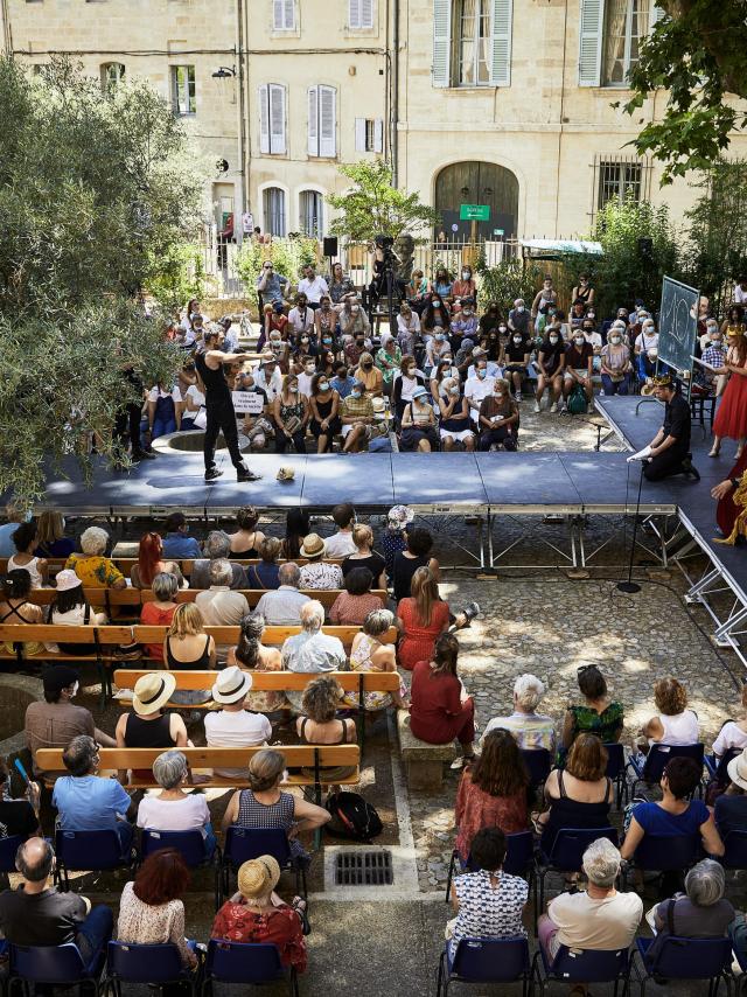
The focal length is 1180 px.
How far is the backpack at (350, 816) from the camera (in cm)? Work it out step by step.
Endpoints: (324, 827), (383, 827)
Real span ≈ 33.9 cm
Span in pixels = 383 - 324 = 59 px
Distance from the camera = focal length · real span / span in pixels = 1180 · 33.9 / 59 = 678.0 cm
